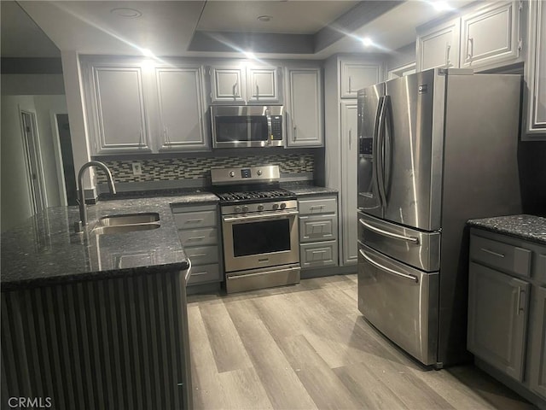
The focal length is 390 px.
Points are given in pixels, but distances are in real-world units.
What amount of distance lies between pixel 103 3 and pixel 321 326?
256cm

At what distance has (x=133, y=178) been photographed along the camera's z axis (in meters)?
3.92

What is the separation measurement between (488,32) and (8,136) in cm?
510

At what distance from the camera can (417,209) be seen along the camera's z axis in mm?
2258

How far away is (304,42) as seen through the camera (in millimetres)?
3713

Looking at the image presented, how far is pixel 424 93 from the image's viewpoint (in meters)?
2.14

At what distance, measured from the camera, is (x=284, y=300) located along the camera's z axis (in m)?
3.49

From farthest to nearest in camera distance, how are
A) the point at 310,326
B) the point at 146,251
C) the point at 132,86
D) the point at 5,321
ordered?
the point at 132,86, the point at 310,326, the point at 146,251, the point at 5,321

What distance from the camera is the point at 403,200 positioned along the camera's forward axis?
236 centimetres

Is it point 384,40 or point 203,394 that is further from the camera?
point 384,40

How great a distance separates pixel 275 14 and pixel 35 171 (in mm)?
3949

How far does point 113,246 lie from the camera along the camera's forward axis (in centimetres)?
183

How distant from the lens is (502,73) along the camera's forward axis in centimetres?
239

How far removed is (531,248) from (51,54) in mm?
4535

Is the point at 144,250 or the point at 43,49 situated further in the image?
the point at 43,49

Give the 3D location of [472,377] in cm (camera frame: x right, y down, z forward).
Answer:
(118, 101, 227)

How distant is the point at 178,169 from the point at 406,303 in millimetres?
2619

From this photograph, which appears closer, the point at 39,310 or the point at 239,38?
the point at 39,310

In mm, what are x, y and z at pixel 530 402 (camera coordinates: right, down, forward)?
(1345, 1033, 2014)

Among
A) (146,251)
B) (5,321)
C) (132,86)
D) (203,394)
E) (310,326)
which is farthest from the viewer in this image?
(132,86)

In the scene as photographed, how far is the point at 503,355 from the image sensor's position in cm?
206

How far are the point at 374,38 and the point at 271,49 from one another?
974 millimetres

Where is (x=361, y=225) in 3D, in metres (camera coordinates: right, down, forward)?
(0.67, 0.16, 2.92)
